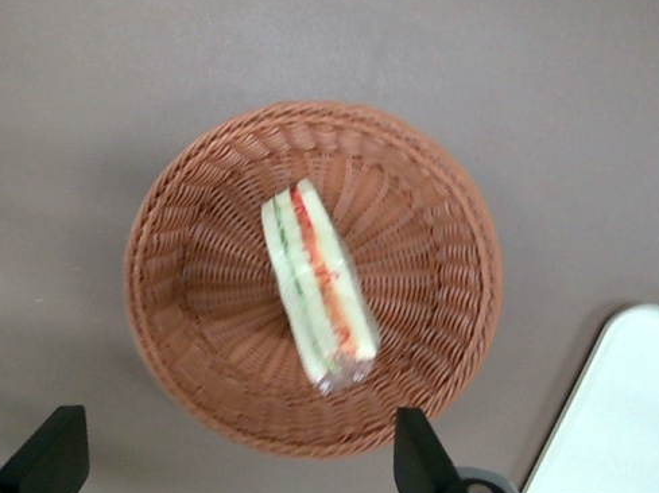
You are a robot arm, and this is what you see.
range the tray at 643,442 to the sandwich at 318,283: 372 mm
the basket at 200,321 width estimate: 288 mm
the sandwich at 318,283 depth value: 362 mm
